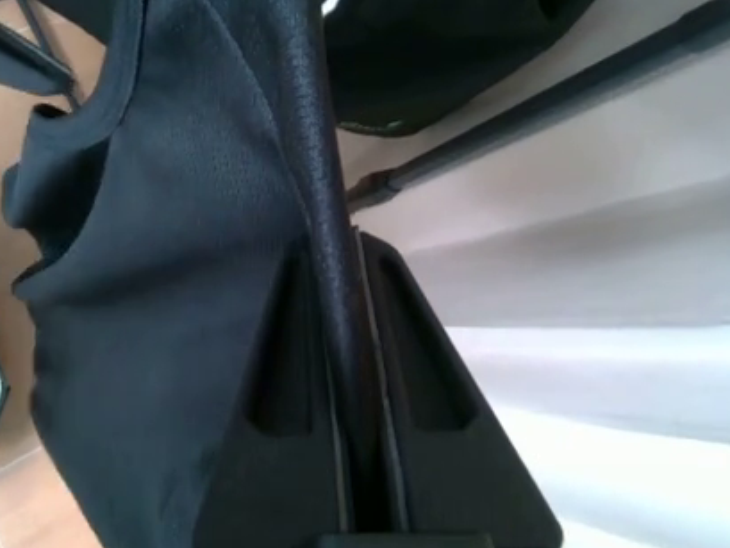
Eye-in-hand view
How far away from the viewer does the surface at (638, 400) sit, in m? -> ~0.728 meters.
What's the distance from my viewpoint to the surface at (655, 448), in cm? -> ~73.4 centimeters.
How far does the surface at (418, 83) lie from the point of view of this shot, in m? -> ~0.636 meters.
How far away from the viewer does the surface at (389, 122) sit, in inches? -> ~29.7 inches.
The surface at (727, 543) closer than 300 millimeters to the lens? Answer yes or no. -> No.
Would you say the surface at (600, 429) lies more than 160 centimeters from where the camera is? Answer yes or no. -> No.
